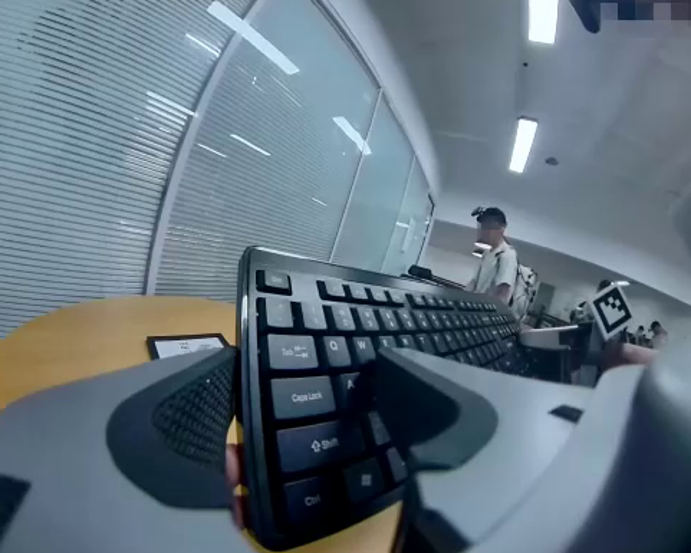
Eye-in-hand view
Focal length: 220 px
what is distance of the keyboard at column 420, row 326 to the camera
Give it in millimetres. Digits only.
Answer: 129
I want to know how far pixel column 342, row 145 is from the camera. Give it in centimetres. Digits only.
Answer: 119
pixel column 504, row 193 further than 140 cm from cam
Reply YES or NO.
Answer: YES
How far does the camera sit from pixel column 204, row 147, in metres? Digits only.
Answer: 0.57
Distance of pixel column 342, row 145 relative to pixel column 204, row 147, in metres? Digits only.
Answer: 0.86
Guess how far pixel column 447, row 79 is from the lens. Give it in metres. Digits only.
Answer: 1.61
